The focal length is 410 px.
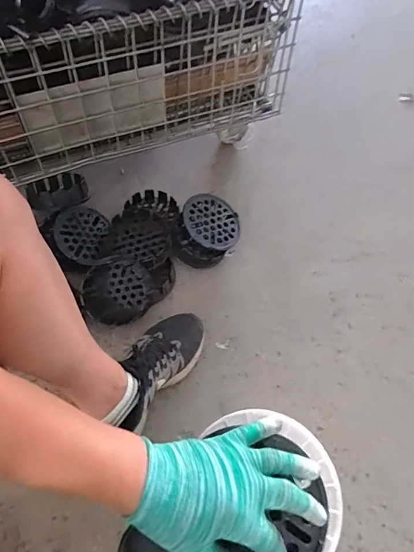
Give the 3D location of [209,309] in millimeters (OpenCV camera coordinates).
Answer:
(4, 68, 827)

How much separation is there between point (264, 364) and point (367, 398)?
20.0 centimetres

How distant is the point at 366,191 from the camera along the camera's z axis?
0.985 m

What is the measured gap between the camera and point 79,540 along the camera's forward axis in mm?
638

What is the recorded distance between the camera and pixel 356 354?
0.805 metres

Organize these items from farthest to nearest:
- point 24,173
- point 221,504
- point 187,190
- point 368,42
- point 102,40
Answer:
point 368,42
point 187,190
point 24,173
point 102,40
point 221,504

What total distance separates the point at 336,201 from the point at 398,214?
0.477ft

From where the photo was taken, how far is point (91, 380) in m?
0.559

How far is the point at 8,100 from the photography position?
2.005ft

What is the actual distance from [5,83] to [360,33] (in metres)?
1.153

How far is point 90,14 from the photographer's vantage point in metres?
0.592

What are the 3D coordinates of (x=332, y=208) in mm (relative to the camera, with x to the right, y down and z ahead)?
(301, -163, 972)

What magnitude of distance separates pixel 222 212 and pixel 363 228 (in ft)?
1.109

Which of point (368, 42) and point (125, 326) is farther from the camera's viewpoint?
point (368, 42)

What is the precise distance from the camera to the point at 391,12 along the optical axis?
1.450 m

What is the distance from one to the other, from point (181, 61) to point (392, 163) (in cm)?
62.6

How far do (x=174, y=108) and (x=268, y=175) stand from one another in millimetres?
337

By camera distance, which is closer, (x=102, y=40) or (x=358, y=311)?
(x=102, y=40)

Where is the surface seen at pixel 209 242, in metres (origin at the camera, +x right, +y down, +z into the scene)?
(0.004, -0.069, 0.827)

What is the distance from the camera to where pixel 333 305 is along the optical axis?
0.843 m

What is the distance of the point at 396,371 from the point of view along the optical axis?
79.1cm

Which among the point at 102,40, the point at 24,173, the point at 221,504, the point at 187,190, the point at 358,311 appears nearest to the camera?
the point at 221,504

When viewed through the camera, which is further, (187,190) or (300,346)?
(187,190)
